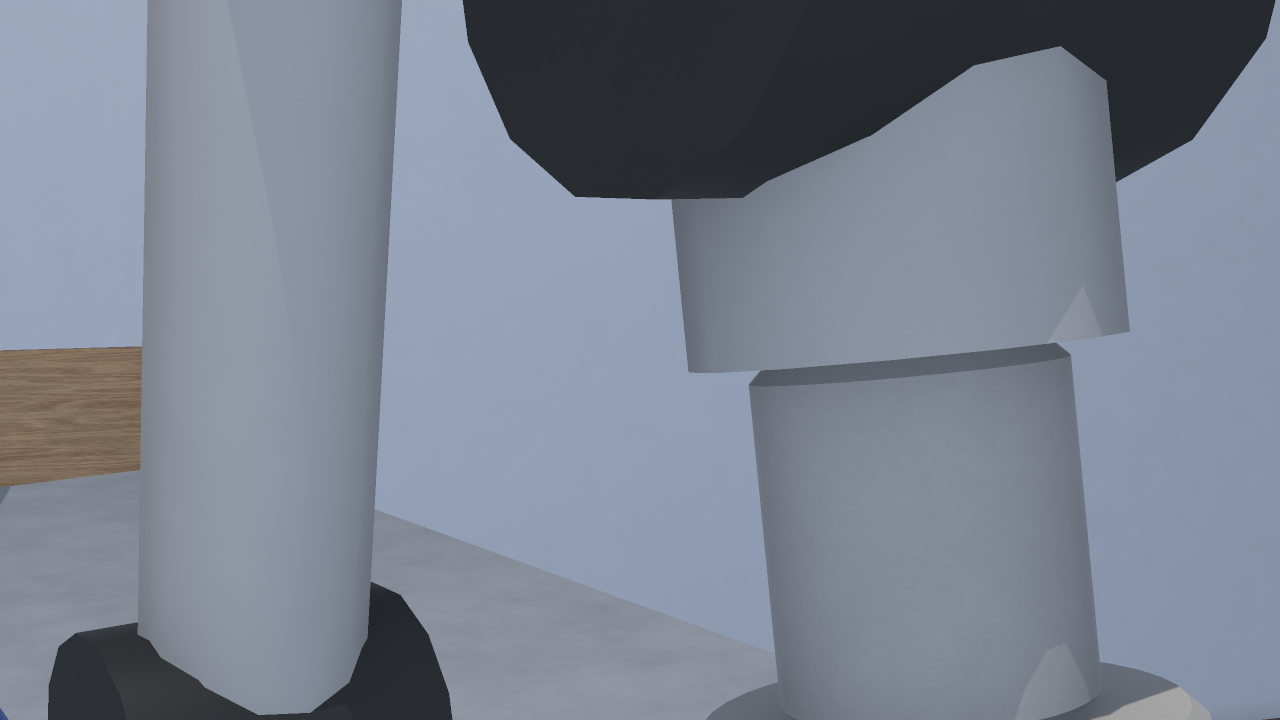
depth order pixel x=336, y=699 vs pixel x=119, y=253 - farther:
Pixel x=119, y=253
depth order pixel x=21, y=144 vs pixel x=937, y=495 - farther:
Pixel x=21, y=144
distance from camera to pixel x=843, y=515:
0.24 m
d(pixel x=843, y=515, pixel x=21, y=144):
2.35 m
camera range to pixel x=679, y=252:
0.25 m
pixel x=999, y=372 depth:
0.23 m
